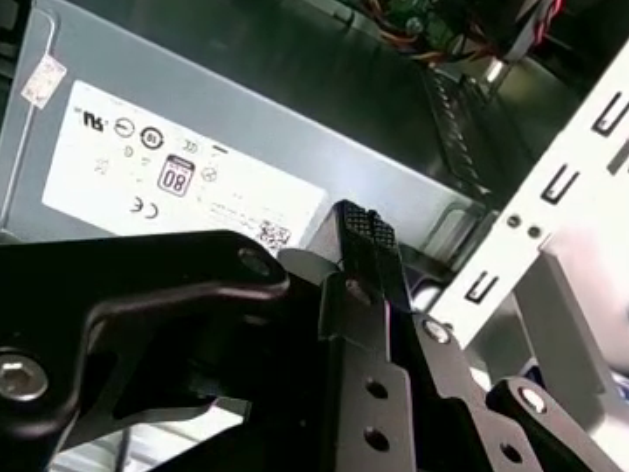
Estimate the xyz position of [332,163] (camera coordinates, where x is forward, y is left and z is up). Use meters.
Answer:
(0.206, -0.005, 0.021)

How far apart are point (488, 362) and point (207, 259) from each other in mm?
338

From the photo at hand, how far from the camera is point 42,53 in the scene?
0.636 feet

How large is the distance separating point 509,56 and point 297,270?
0.311 feet

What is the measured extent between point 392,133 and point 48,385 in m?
0.17

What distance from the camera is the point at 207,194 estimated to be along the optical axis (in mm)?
212

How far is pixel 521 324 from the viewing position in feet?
1.31

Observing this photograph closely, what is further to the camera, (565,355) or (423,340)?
(565,355)

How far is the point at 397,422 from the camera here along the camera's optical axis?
8.8cm

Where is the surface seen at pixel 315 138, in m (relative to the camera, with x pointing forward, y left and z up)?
(0.203, 0.000, 0.028)

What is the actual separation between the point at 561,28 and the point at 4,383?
0.549ft

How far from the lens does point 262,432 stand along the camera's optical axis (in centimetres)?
8.8

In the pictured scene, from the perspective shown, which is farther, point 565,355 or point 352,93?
point 565,355

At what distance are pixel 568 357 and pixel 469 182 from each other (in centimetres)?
13.5

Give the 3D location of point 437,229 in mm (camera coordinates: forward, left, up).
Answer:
(214, -38, 2)

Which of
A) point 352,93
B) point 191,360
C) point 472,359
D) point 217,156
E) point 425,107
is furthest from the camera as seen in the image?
point 472,359

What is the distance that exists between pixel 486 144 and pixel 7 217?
6.67 inches

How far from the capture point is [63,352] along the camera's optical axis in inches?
3.03

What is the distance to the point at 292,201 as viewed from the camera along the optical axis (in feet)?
0.69

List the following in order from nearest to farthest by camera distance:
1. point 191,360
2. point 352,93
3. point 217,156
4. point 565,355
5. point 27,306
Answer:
point 27,306, point 191,360, point 217,156, point 352,93, point 565,355

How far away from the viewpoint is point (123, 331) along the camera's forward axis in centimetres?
9.2

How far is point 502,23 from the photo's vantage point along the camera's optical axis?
23.6 centimetres
